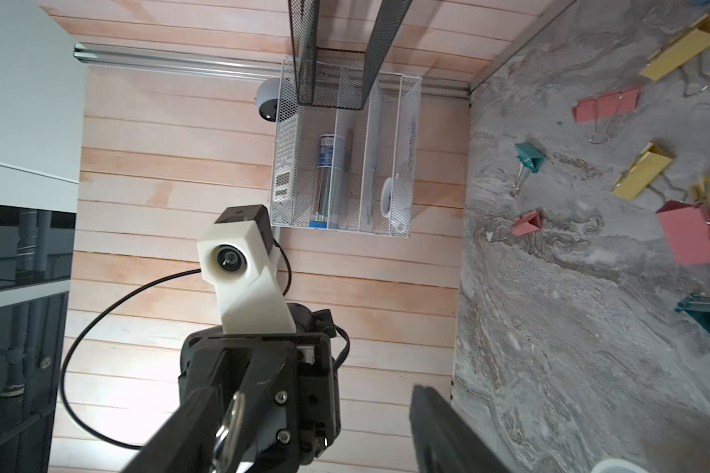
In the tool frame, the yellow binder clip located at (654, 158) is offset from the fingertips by 33 cm to the right, 1 cm up and 24 cm forward.
